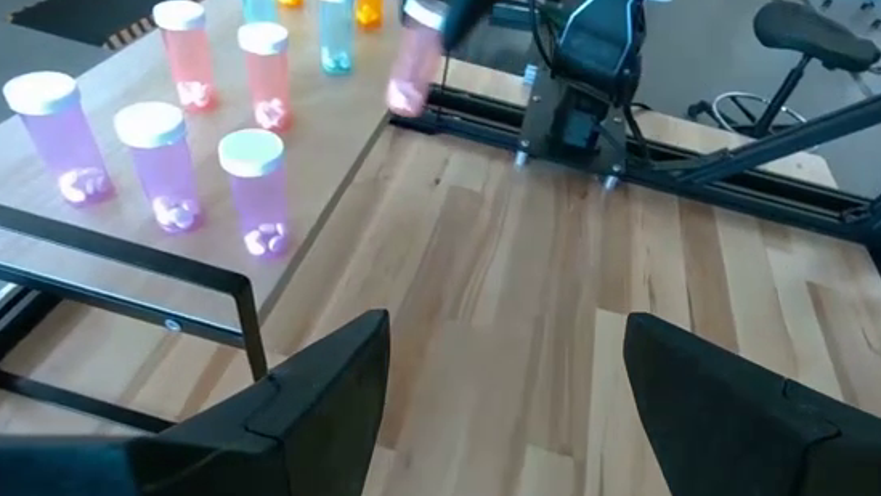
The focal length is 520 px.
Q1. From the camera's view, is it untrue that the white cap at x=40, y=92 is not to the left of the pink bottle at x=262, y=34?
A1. yes

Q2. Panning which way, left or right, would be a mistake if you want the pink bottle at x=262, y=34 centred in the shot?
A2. right

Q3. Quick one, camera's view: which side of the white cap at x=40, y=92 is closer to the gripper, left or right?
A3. right

